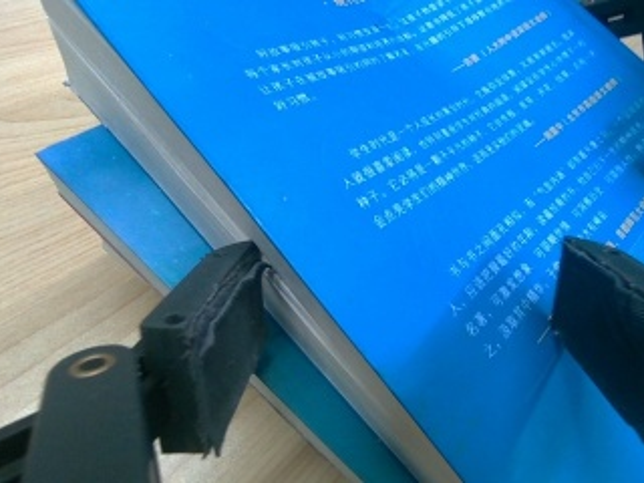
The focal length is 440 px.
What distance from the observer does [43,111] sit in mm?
227

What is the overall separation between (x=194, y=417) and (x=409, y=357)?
38mm

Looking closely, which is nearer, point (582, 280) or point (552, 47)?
point (582, 280)

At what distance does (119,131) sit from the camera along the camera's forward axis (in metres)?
0.117

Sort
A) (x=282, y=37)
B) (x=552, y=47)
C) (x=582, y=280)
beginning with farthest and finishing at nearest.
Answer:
1. (x=552, y=47)
2. (x=282, y=37)
3. (x=582, y=280)

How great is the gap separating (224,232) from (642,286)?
8.1cm

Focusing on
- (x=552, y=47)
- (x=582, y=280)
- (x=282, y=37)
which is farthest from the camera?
(x=552, y=47)

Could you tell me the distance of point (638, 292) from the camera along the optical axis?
67 millimetres

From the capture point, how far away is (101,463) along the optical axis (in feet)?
0.158

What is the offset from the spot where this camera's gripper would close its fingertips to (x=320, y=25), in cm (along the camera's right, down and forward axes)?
(-2.0, -6.7, 0.8)

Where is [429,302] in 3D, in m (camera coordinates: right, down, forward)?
(0.022, 0.012, 0.086)

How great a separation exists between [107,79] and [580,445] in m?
0.126

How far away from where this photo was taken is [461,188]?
0.339ft

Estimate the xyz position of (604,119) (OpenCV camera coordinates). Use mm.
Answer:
(104, -45, 151)

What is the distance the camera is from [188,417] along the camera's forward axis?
68mm

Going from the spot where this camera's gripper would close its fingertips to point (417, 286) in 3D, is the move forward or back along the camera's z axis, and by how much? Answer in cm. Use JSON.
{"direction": "back", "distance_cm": 2.5}

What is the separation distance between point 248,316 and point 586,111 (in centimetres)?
14.2

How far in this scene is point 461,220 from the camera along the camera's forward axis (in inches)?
3.85

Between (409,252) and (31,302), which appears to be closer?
(409,252)

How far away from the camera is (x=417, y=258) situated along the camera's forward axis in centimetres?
9.0

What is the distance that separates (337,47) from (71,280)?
0.143m

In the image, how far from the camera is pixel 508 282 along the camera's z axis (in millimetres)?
94

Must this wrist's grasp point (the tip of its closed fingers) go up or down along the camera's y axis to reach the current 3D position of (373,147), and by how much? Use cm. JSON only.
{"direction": "up", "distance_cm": 2.9}

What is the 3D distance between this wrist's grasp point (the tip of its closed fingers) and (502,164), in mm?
41

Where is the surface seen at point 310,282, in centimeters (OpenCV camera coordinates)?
(-0.2, 0.8, 8.1)

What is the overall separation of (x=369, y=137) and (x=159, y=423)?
0.071 meters

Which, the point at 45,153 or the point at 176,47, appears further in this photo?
the point at 45,153
